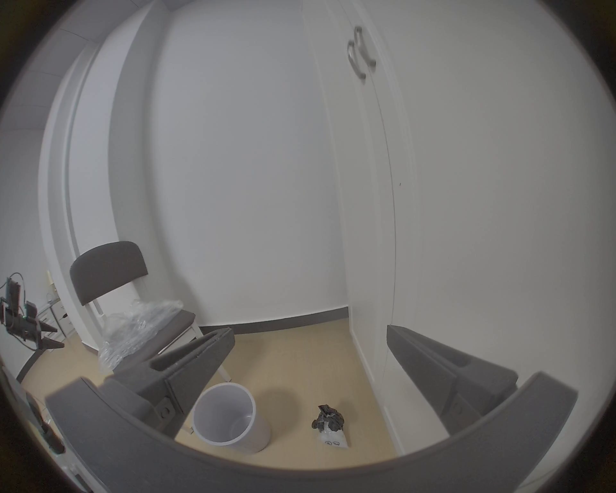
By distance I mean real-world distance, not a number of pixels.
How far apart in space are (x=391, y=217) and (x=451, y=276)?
152mm

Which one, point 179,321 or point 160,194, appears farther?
point 160,194

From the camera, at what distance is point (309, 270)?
3.049 ft

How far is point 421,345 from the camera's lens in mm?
60

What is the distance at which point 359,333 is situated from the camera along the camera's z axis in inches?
24.59

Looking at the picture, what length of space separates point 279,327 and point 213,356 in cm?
106.8

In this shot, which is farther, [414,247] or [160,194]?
[160,194]

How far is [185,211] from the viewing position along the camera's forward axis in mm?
783

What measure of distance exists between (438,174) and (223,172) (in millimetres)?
893

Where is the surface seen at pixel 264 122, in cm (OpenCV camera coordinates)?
(-21.9, -62.8, 70.2)

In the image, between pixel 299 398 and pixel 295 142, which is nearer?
pixel 299 398

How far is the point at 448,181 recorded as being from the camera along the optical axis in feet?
0.46

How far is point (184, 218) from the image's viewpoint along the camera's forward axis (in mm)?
791

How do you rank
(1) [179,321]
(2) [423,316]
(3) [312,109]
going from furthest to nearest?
1. (3) [312,109]
2. (1) [179,321]
3. (2) [423,316]

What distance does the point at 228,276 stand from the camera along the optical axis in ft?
2.95

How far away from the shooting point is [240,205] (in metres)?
0.81

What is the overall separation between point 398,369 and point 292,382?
0.58 m

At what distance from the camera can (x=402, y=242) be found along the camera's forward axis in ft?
0.84

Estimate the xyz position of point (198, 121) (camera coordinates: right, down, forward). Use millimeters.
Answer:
(-596, -678, 657)

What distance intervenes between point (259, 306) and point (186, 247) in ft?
1.83

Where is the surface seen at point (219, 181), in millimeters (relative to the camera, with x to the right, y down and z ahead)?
(-460, -341, 764)

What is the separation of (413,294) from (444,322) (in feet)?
0.24

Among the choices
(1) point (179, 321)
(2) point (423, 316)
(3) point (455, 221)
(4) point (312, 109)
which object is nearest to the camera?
(3) point (455, 221)
